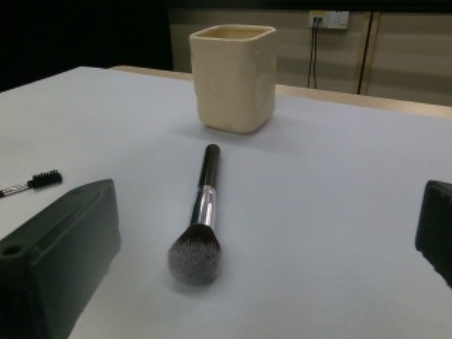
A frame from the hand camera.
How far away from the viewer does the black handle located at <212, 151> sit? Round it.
31 cm
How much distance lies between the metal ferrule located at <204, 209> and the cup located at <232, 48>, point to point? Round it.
17 cm
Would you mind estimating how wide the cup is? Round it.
10 cm
